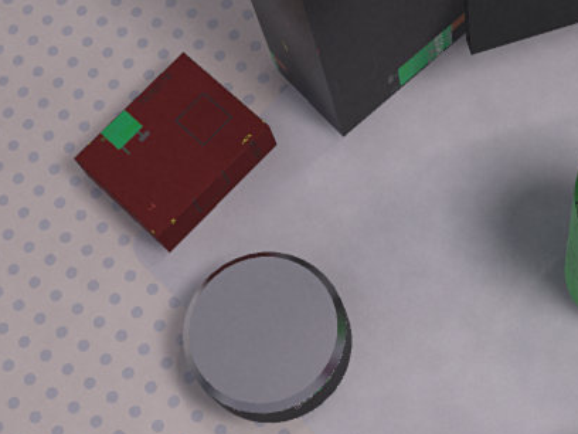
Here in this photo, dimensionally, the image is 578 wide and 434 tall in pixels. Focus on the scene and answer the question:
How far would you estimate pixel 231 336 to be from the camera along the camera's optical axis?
677 mm

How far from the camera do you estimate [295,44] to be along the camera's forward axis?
67.4 cm

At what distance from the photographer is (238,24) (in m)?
0.778

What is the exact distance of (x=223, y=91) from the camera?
73.3 cm

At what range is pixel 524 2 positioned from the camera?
613 mm

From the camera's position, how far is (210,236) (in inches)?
28.95

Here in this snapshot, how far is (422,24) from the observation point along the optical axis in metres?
0.704

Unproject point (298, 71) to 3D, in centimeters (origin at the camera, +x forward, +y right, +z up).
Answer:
(71.6, 0.5, 7.9)

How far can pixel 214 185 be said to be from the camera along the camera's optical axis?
0.720 metres

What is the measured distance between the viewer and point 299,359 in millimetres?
667

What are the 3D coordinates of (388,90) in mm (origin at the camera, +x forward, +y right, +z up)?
(737, 56, 71)

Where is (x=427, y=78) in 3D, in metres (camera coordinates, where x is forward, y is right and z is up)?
(0.747, 0.078, 0.078)
